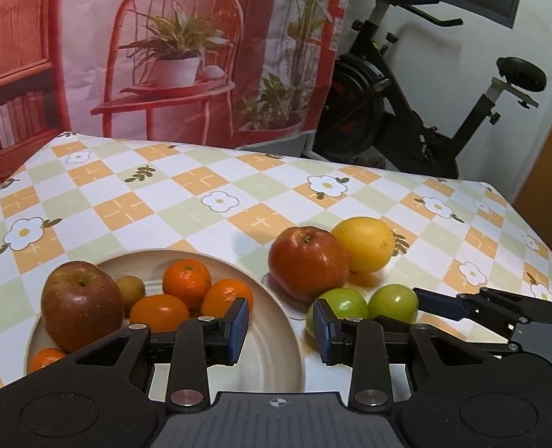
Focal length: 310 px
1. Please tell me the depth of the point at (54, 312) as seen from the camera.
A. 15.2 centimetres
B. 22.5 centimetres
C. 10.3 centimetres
A. 15.2 centimetres
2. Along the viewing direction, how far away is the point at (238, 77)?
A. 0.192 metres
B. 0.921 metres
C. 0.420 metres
B. 0.921 metres
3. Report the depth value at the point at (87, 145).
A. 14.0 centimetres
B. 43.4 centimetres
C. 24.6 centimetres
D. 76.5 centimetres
B. 43.4 centimetres
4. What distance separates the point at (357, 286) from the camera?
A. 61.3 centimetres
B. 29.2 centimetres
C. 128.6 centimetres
B. 29.2 centimetres
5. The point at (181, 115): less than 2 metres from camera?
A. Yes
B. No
A. Yes
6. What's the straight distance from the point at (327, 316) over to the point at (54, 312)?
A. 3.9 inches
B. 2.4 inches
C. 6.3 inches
C. 6.3 inches
